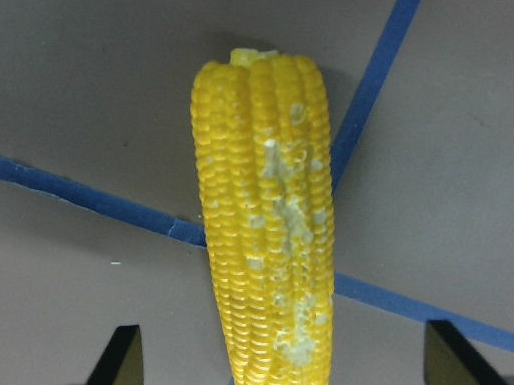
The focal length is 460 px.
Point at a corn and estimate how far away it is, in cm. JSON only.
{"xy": [259, 105], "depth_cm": 15.6}
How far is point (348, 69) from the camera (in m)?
0.201
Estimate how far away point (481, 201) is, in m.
0.220
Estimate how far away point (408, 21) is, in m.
0.199
